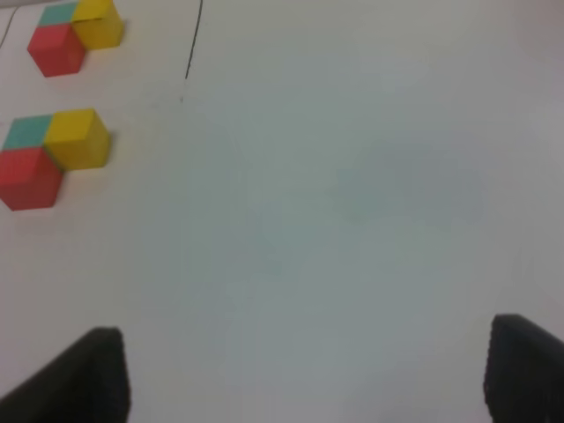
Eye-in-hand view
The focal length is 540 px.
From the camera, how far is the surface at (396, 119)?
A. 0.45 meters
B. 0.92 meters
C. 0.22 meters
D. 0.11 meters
A

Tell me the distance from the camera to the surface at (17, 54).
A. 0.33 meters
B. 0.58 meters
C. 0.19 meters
B

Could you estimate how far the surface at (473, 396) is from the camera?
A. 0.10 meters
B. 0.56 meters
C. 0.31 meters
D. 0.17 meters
C

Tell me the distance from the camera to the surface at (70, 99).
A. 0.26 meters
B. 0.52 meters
B

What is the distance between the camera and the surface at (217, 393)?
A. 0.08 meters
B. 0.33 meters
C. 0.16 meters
B

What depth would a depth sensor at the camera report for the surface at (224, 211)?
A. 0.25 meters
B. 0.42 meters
B

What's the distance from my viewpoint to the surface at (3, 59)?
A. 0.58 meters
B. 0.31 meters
A

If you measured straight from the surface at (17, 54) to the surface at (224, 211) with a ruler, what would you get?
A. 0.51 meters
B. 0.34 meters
B

